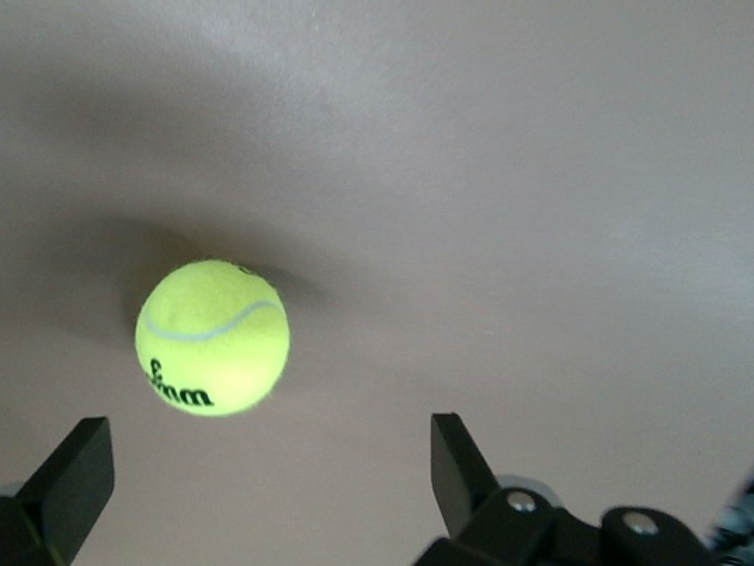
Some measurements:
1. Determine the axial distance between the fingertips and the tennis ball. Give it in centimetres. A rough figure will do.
6 centimeters
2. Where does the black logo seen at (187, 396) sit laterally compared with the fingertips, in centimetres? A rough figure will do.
4 centimeters to the left
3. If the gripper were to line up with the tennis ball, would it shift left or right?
left
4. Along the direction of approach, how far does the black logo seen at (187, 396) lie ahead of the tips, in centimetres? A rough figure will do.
6 centimeters
